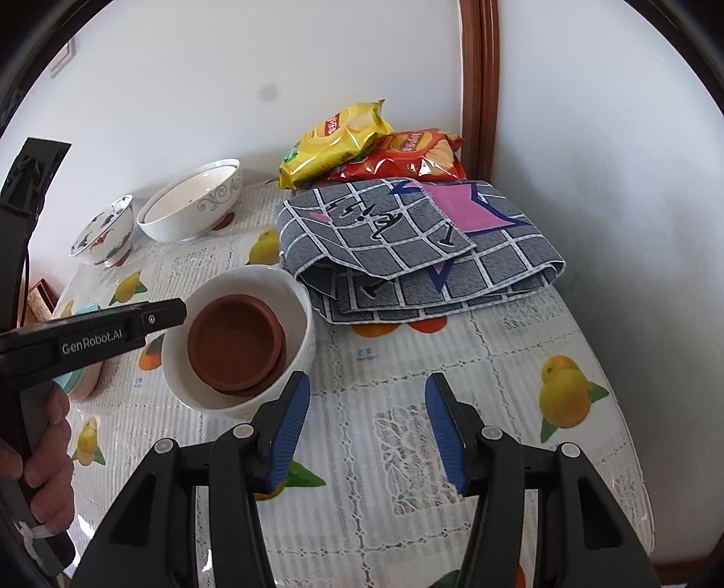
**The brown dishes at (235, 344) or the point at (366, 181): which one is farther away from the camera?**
point at (366, 181)

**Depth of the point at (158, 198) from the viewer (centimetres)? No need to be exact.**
37

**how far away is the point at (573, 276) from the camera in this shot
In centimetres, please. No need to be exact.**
34

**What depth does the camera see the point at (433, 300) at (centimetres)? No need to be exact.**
23

